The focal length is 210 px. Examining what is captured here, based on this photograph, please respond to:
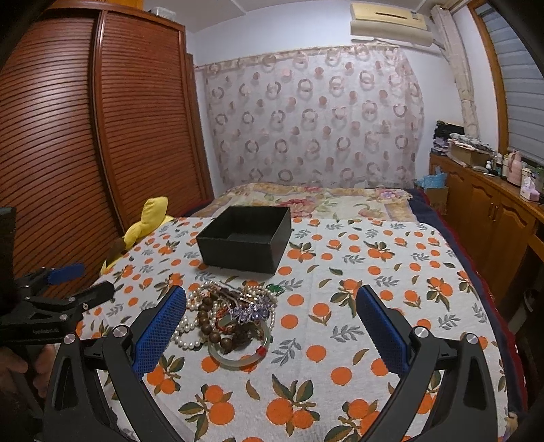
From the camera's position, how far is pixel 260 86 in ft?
5.955

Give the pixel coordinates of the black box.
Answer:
(245, 245)

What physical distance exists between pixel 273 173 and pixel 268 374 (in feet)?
7.237

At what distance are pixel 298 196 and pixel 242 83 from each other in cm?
148.3

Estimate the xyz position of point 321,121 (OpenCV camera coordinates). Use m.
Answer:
(0.502, -1.074, 1.854)

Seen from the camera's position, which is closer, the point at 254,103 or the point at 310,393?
the point at 310,393

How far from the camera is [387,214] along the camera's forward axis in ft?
3.388

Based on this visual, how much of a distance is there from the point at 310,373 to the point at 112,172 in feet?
3.286

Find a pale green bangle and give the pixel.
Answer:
(238, 354)

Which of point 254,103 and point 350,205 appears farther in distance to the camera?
point 254,103

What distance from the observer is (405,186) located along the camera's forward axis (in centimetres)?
184.3

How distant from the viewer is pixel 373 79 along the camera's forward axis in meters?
1.468

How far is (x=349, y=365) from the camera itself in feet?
0.548

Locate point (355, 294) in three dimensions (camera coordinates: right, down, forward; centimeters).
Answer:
(11.2, 8.6, 25.1)

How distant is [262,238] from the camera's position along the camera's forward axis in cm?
41.0

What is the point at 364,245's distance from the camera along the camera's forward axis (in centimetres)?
34.4

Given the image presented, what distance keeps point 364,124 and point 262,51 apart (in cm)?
132.3

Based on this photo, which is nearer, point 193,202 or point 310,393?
point 310,393

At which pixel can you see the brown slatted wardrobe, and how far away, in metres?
(102, 136), 0.620 metres

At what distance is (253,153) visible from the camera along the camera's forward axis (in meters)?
2.193
